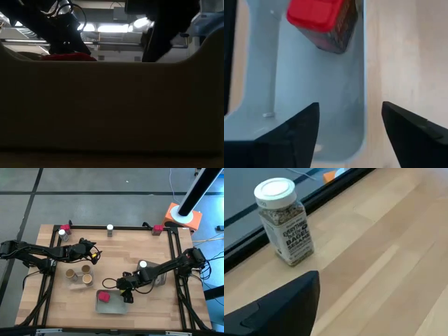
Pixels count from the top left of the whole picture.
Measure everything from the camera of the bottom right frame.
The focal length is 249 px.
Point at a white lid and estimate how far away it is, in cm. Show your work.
Location: (275, 191)
Edge pixels: (255, 198), (293, 188)
Size in pixels = √((293 − 255)² + (198 − 188)²) = 39 px
True size ≈ 4.2 cm
Depth = focal length × true size ÷ size in pixels = 249 × 4.2 ÷ 39 = 26.8 cm
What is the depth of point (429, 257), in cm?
34.0
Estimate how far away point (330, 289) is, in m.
0.31
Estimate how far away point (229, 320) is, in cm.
6.3
